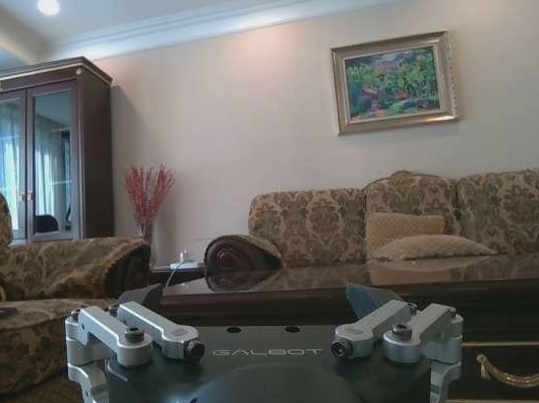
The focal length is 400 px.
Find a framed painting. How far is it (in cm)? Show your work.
Pixel: (393, 82)
Endpoints: (335, 90), (452, 75)
Apparent span = sqrt((452 - 335)**2 + (90 - 75)**2) = 118 px
Actual span ~ 77.4 cm
Depth = focal length * actual span / apparent span = 400 * 77.4 / 118 = 262.4 cm
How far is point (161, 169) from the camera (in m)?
3.095
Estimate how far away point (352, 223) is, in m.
2.438
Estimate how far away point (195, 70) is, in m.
3.162
